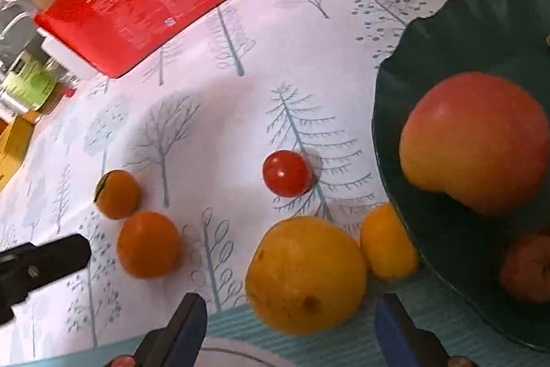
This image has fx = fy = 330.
Is the right half of the image free of the part of the dark green wavy plate near 440,21?
Answer:
no
Cutting away the image from the top down, is the large peach-red fruit near 476,142 gone before the big yellow fruit near 304,275?
Answer:
yes
If I want to set a napkin beside the large peach-red fruit near 476,142 on the side facing the big yellow fruit near 304,275, which side of the large peach-red fruit near 476,142 is that in the image, right or left?
Answer:
left
After the wrist spins the camera 360 degrees about its viewing axis, where does the dark green wavy plate near 440,21 appear, right or left?
Answer:
right
Which side edge of the image does the big yellow fruit near 304,275 fail to be nearer to than the large peach-red fruit near 476,142, left or right?
Answer:
right
